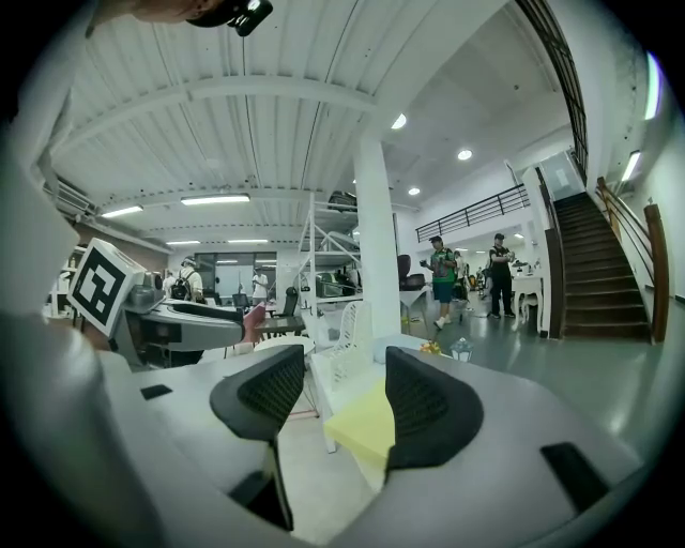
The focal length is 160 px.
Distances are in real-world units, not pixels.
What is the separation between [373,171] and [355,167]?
0.259m

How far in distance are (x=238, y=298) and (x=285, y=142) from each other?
4.366m

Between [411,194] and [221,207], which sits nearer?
[221,207]

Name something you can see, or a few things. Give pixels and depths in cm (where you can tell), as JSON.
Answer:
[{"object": "file holder", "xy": [345, 343], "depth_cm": 65.7}, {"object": "folder", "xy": [364, 423]}]

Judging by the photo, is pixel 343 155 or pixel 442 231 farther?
pixel 442 231

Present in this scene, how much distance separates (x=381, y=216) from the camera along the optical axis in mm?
1381

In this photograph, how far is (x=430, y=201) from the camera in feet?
23.302

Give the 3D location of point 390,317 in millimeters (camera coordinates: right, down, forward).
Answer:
(378, 414, 1298)

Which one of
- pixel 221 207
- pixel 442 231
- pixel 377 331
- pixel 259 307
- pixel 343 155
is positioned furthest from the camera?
pixel 442 231

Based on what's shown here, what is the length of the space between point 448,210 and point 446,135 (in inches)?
126.45

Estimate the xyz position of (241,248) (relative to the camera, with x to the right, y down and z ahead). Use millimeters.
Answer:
(-3643, -671, 5133)

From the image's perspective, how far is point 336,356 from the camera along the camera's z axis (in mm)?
554

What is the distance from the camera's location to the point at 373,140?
1472mm

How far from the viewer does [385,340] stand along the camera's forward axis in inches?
34.92

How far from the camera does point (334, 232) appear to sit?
64.38 inches

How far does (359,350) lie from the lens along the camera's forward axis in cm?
64.3

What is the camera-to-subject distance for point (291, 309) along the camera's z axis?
284.2 cm

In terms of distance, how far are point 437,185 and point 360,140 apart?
681.1 centimetres
